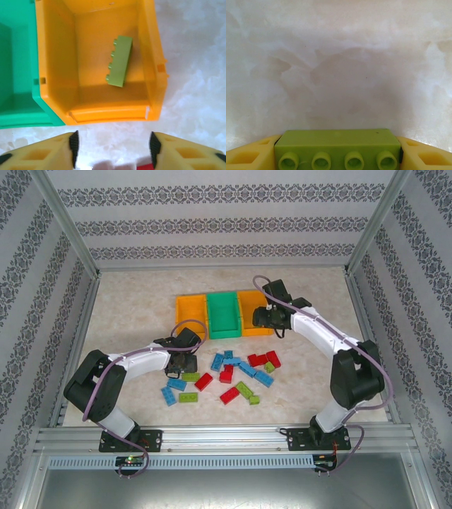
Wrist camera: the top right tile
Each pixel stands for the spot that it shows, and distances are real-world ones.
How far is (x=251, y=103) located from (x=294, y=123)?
2.8 cm

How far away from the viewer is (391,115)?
0.093 m

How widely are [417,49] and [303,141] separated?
3.17 inches

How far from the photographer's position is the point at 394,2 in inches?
3.33

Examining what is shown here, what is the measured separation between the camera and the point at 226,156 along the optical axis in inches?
2.58

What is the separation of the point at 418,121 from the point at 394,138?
0.025 m

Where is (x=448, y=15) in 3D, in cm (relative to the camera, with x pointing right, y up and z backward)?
(6.1, 3.9, -8.6)

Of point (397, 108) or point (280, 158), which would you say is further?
point (397, 108)

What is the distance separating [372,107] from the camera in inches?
3.64

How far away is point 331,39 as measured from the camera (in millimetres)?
87

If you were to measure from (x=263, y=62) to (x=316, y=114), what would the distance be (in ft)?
0.141

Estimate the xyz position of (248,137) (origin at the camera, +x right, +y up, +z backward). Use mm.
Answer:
(-57, -33, -94)

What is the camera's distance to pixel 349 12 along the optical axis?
8.5 centimetres

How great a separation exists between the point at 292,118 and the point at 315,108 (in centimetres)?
1.6

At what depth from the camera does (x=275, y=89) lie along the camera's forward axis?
0.090 m

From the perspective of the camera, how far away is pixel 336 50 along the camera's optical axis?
0.287 feet

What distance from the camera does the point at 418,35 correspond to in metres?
0.087

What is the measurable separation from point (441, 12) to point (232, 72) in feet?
0.407

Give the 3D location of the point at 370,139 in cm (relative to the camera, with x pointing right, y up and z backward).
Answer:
(1.6, -2.8, -7.9)
